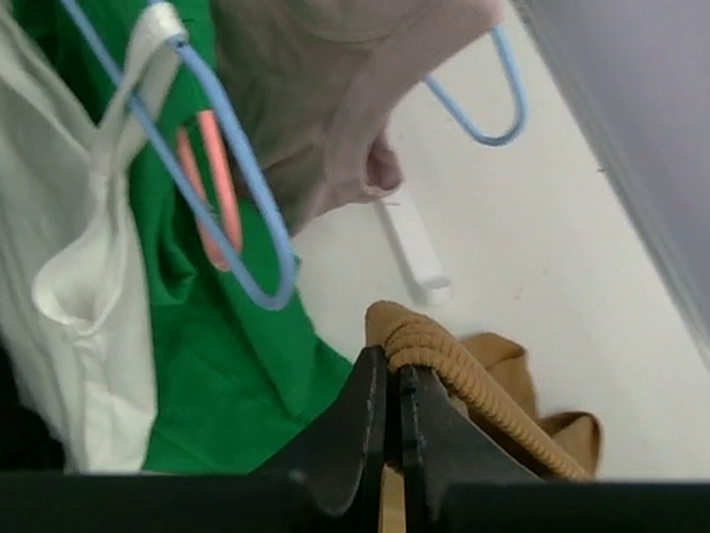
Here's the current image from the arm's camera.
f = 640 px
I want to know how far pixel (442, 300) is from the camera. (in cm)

55.1

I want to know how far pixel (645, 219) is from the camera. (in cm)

69.5

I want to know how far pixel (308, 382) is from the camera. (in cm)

48.0

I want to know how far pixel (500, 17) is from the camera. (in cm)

24.9

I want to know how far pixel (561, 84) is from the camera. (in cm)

74.7

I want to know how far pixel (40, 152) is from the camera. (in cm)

31.0

